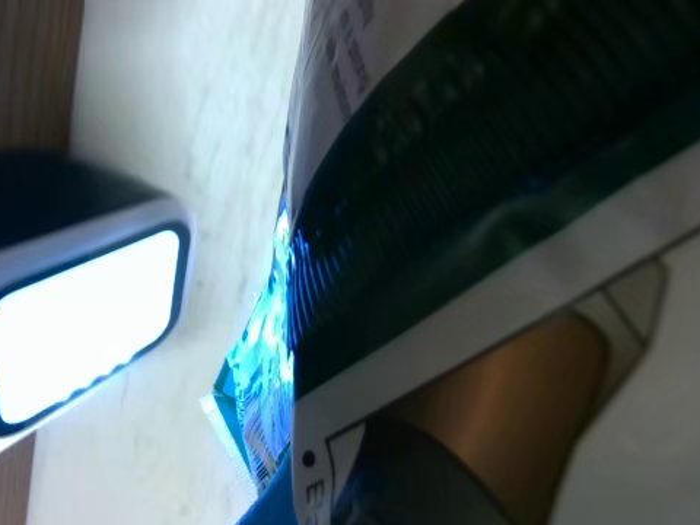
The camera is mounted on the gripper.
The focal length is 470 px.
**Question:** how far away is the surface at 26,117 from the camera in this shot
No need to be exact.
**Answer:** 8 in

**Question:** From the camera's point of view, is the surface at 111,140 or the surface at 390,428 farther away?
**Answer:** the surface at 111,140

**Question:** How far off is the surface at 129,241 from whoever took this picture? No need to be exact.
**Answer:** 7 in

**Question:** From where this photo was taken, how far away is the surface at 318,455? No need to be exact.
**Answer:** 3 in

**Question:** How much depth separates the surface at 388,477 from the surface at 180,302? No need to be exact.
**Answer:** 6 in

